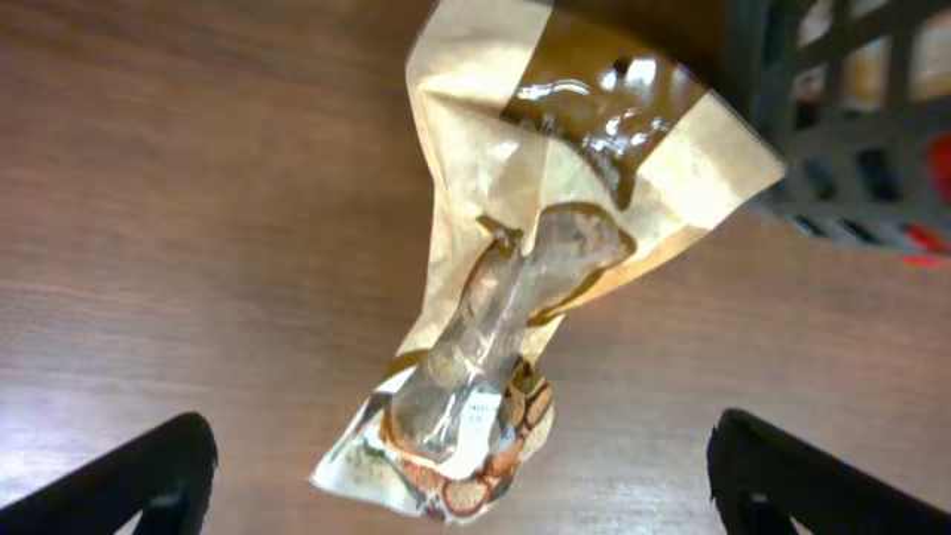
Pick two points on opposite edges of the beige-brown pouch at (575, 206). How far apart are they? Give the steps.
True size ≈ 17.9 cm
Endpoints: (511, 484), (615, 33)
Size in the image = √((615 - 511)² + (484 - 33)²) = 463 px
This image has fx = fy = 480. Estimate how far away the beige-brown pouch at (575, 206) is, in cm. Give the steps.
Depth = focal length × true size / size in the image = 480 × 17.9 / 463 = 18.6 cm
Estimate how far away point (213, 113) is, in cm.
20.6
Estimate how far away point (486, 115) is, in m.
0.18
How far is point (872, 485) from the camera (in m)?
0.06
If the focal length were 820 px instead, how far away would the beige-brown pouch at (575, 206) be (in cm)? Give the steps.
Depth = focal length × true size / size in the image = 820 × 17.9 / 463 = 31.7 cm
